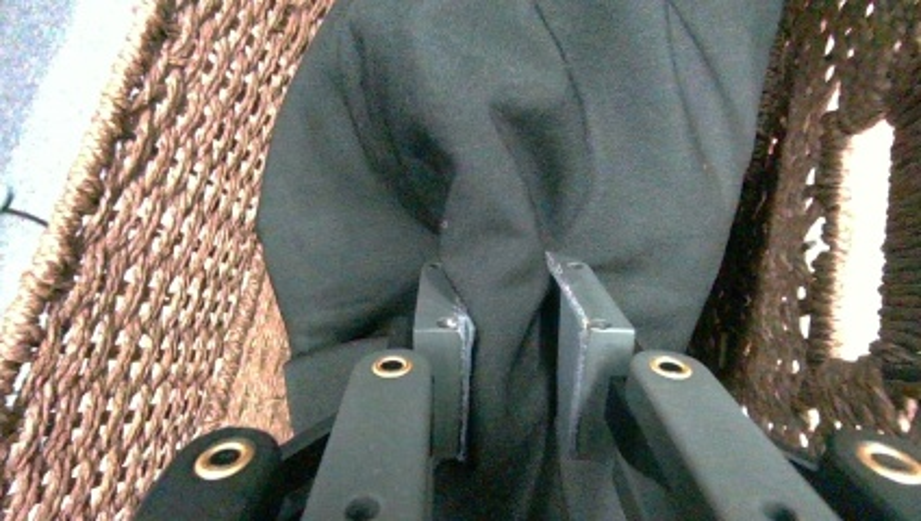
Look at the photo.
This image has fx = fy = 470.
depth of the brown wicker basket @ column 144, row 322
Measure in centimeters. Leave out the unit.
19.7
